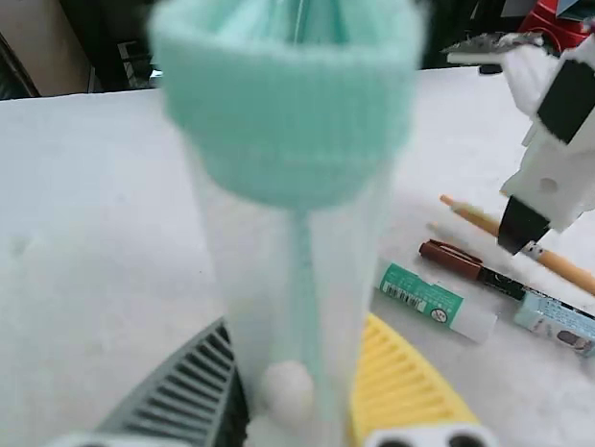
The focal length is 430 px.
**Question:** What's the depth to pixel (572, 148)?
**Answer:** I'd estimate 0.213 meters.

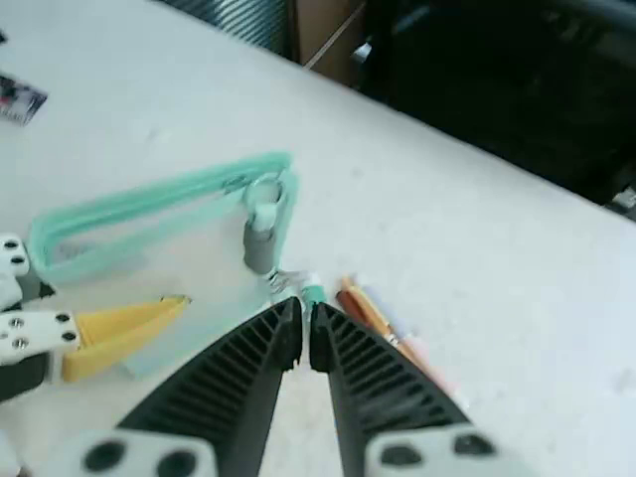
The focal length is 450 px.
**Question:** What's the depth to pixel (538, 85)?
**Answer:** I'd estimate 0.571 meters.

